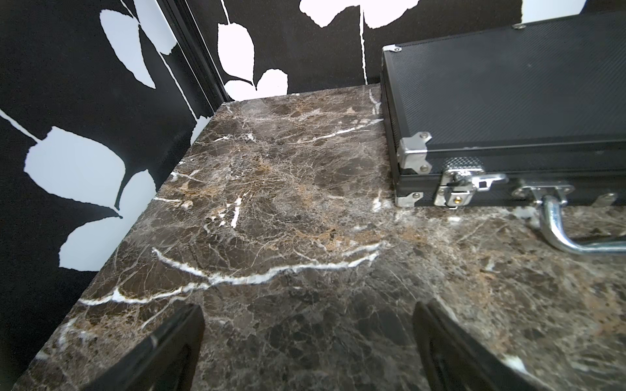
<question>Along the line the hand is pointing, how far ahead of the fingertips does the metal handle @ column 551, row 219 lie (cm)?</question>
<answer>6.6 centimeters</answer>
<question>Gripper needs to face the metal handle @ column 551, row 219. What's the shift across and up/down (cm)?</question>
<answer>right: 17.1 centimeters, up: 0.1 centimeters</answer>
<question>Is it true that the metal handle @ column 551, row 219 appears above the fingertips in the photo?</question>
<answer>yes</answer>
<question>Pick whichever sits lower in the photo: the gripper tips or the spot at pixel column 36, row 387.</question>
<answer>the spot at pixel column 36, row 387</answer>
